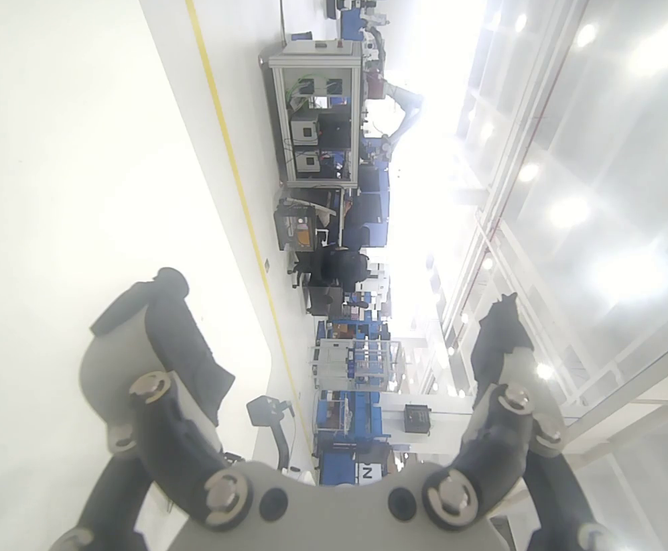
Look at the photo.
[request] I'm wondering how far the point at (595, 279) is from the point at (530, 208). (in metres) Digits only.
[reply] 2.10
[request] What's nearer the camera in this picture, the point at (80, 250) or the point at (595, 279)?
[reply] point at (80, 250)
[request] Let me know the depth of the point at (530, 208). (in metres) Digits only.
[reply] 6.35
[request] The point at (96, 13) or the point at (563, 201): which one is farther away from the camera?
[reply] point at (563, 201)
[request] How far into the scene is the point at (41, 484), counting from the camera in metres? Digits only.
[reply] 0.26
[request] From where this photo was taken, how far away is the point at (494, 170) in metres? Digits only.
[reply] 6.96
